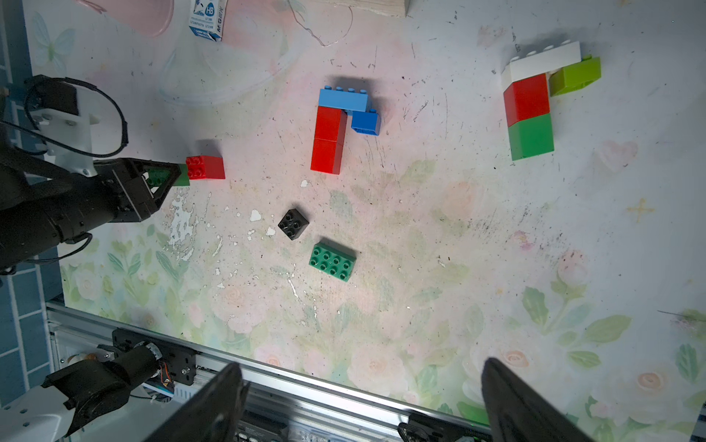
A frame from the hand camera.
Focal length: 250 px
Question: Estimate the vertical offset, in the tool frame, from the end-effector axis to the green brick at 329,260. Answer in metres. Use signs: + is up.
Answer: -0.116

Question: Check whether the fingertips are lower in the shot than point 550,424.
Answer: no

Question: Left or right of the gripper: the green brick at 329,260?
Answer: left

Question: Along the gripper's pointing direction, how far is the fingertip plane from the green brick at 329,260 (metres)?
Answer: 0.248

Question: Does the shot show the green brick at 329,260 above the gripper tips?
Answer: yes

